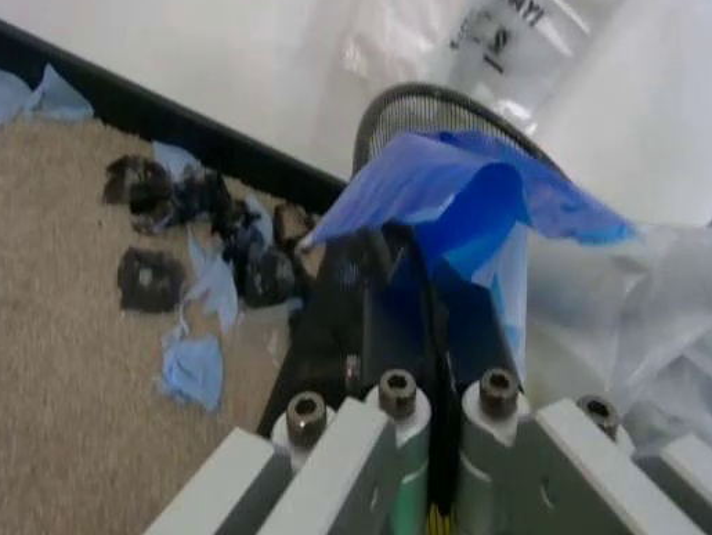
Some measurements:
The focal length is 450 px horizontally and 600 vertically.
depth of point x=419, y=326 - 10.9 cm.
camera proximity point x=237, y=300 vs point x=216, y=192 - Point x=237, y=300.
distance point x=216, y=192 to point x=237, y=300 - 12.7 cm.
